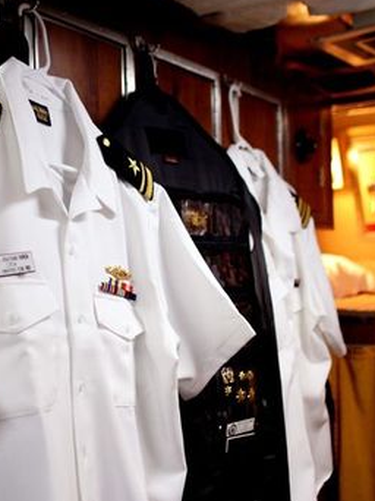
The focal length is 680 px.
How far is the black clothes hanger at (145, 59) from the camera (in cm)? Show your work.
Edges: (141, 36), (145, 89)
True span ≈ 18.5 cm
Span in the image = sqrt((145 - 141)^2 + (89 - 36)^2) = 53 px
Depth = focal length * true span / span in the image = 680 * 18.5 / 53 = 237.4 cm
